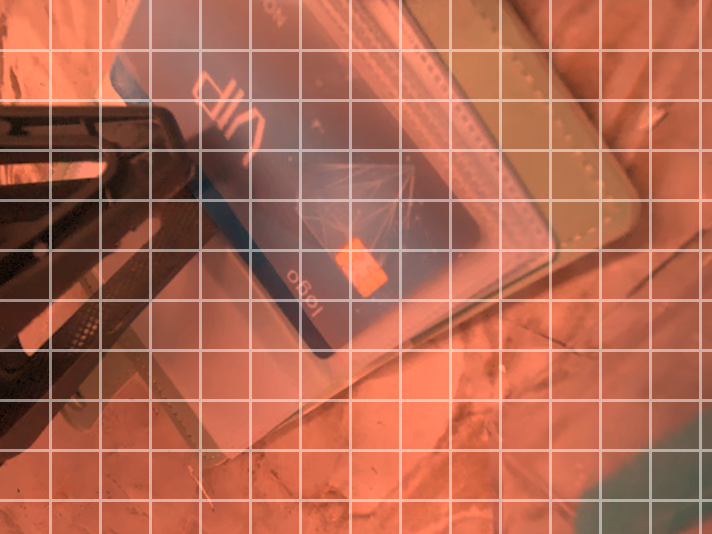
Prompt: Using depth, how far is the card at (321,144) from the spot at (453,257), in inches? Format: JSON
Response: {"value_in": 1.3}

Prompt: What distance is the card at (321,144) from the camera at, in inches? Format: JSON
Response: {"value_in": 4.1}

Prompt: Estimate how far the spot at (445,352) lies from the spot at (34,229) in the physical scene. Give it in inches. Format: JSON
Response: {"value_in": 3.5}

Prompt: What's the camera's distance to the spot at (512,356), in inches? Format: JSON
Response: {"value_in": 4.6}

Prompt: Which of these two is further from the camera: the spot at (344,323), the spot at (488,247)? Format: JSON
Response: {"value": "spot at (344,323)"}

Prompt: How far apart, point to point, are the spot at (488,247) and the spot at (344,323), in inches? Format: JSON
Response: {"value_in": 1.5}

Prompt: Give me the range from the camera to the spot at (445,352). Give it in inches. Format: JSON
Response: {"value_in": 4.9}

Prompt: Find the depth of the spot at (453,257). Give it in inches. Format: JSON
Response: {"value_in": 4.0}

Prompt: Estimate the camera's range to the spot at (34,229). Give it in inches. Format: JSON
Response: {"value_in": 3.8}

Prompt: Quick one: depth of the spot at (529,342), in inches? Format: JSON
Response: {"value_in": 4.5}

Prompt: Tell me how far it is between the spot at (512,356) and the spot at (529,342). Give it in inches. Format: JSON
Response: {"value_in": 0.2}

